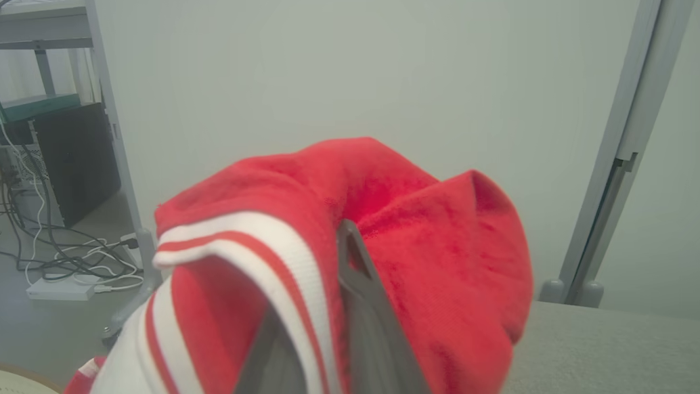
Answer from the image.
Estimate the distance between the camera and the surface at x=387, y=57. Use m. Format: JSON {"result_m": 0.552}
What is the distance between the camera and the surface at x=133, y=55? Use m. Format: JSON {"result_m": 0.595}
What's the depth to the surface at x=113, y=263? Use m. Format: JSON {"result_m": 1.060}
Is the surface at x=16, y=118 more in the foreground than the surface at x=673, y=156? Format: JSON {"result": false}
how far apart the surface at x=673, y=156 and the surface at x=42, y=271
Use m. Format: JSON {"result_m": 1.587}
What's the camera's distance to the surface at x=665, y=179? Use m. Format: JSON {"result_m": 0.554}
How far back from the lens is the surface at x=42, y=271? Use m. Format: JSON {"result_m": 0.969}
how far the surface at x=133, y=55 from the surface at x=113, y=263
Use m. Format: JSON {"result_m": 0.779}
